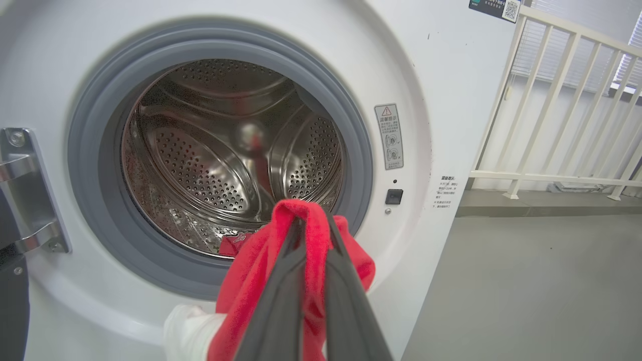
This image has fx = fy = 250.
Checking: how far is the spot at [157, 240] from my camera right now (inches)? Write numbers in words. Thirteen inches
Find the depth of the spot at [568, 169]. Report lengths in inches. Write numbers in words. Sixty-three inches
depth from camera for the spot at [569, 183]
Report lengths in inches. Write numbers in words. Sixty-five inches
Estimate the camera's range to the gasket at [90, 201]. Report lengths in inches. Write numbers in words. Nine inches
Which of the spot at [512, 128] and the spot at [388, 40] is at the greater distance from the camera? The spot at [512, 128]
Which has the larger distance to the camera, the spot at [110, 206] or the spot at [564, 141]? The spot at [564, 141]
